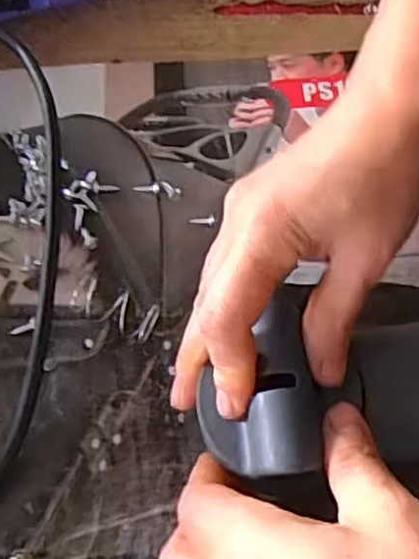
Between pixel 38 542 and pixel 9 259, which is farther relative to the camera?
pixel 9 259

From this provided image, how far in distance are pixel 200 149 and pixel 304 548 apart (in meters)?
0.222

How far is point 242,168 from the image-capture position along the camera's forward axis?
1.155ft

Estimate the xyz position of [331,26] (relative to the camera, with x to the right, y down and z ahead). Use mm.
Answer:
(76, -158, 387)

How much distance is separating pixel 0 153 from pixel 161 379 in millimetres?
153

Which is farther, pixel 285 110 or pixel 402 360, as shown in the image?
pixel 285 110

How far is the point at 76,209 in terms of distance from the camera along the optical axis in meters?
0.335

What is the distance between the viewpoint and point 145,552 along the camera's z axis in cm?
27.9

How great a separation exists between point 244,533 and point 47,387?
13.1 centimetres

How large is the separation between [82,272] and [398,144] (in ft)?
0.549

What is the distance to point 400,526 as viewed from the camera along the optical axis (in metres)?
0.200

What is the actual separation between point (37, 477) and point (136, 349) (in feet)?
0.220

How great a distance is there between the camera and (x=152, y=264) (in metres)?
0.331

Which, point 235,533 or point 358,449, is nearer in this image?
point 235,533

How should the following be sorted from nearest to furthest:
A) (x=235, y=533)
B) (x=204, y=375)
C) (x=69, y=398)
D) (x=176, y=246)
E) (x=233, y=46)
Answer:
1. (x=235, y=533)
2. (x=204, y=375)
3. (x=69, y=398)
4. (x=176, y=246)
5. (x=233, y=46)

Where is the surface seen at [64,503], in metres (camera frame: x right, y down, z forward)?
(-0.059, 0.091, 0.286)

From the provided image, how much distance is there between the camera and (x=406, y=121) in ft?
0.779

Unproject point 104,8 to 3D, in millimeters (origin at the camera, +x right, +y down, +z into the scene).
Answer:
(-66, -172, 396)

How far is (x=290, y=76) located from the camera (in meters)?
0.374

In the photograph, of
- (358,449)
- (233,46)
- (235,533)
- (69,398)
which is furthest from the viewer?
(233,46)

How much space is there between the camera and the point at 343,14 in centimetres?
39.3

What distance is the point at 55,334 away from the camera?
316mm

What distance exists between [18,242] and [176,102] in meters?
0.119
